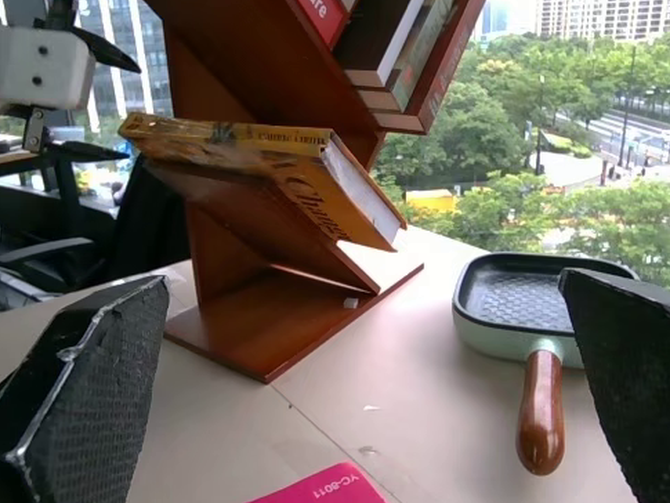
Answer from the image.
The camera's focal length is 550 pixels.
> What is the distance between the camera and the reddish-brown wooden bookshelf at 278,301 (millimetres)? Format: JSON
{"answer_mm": 584}
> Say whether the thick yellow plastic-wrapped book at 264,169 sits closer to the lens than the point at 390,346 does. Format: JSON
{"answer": true}
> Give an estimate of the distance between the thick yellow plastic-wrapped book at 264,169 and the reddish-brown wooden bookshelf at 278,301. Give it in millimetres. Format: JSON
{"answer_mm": 220}
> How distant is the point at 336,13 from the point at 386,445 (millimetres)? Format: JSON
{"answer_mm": 345}
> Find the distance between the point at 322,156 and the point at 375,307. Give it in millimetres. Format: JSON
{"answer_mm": 266}
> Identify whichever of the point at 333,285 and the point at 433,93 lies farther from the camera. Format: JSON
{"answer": "point at 333,285"}
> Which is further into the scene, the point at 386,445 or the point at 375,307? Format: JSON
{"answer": "point at 375,307"}
